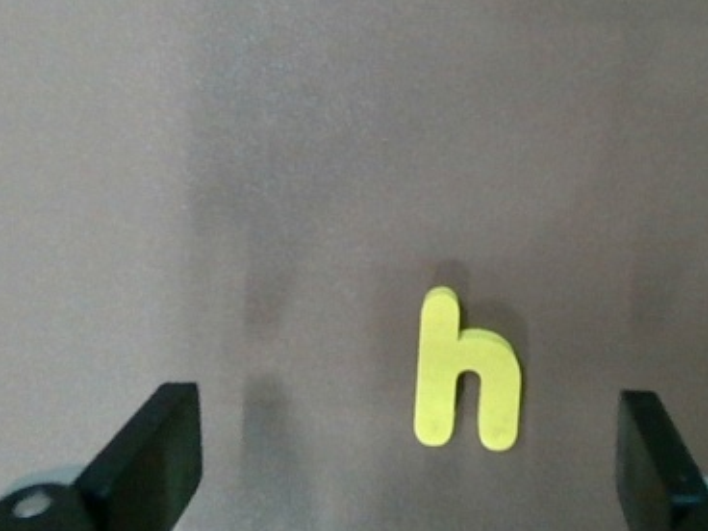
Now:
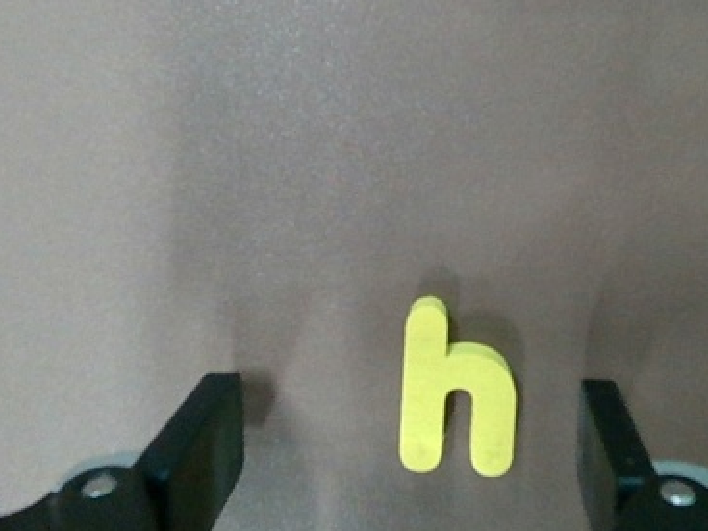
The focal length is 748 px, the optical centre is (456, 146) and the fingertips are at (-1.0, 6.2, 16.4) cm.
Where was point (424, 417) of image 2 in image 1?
[437, 395]
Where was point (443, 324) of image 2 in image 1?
[455, 311]
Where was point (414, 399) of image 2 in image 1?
[428, 379]
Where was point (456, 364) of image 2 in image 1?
[467, 348]
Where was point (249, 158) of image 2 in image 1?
[279, 159]
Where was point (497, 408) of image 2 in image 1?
[503, 388]
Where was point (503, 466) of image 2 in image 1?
[508, 441]
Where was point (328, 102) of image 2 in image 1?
[351, 109]
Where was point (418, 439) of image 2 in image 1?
[431, 416]
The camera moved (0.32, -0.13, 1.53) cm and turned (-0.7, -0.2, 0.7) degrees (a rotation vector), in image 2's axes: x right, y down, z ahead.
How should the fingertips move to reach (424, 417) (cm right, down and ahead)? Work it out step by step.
Same point in image 1: (437, 395)
Lens distortion: small
Corrected for the turn = (437, 395) rotated by (0.7, 0.2, -0.7) degrees = (443, 385)
Shift in y = 385 - 417 = -32 px
Pixels from centre = 385 - 146 = 239 px
Depth = (focal length × move down - pixels from centre × move ahead) / shift = (748 × (-0.13) - 239 × 1.53) / (-32) = (-97.24 - 365.67) / (-32) = -462.91 / (-32) = 14.5 cm
Right of the camera = (x - centre x) × depth / focal length = (424 - 456) × 14.5 / 748 = -0.6 cm
Down from the camera = (y - centre y) × depth / focal length = (417 - 146) × 14.5 / 748 = 5.3 cm
From the fingertips = (right, down, depth) - fingertips = (-0.6, 5.3, 14.5) - (-1.0, 6.2, 16.4) = (0.4, -0.9, -1.9) cm
Between the fingers? maybe
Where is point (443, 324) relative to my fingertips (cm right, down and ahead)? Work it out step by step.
Same point in image 1: (455, 311)
Lens distortion: small
Corrected for the turn = (455, 311) rotated by (0.7, 0.2, -0.7) degrees = (460, 301)
Shift in y = 301 - 324 = -23 px
Pixels from centre = 301 - 146 = 155 px
Depth = (focal length × move down - pixels from centre × move ahead) / shift = (748 × (-0.13) - 155 × 1.53) / (-23) = (-97.24 - 237.15) / (-23) = -334.39 / (-23) = 14.5 cm
Right of the camera = (x - centre x) × depth / focal length = (443 - 456) × 14.5 / 748 = -0.3 cm
Down from the camera = (y - centre y) × depth / focal length = (324 - 146) × 14.5 / 748 = 3.5 cm
From the fingertips = (right, down, depth) - fingertips = (-0.3, 3.5, 14.5) - (-1.0, 6.2, 16.4) = (0.7, -2.7, -1.9) cm
Between the fingers? no
